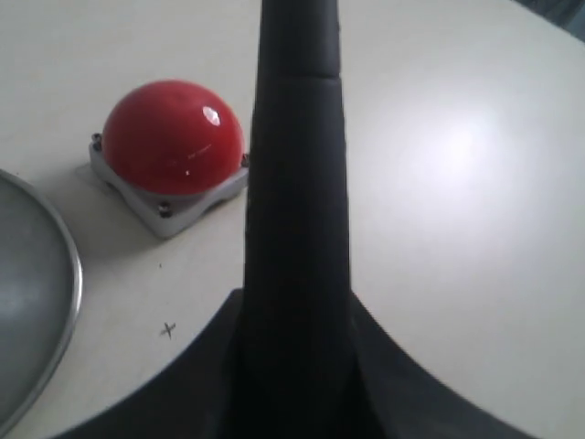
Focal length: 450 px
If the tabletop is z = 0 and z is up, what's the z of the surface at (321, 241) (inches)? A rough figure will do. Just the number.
8
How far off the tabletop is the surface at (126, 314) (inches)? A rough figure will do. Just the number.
0
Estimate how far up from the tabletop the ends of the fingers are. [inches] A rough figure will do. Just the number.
6
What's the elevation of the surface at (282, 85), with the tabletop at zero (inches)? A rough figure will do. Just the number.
9
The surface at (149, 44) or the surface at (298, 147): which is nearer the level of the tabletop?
surface at (149, 44)
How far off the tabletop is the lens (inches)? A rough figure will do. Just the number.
11
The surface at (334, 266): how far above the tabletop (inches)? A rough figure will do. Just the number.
8
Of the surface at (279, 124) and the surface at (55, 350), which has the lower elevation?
surface at (55, 350)
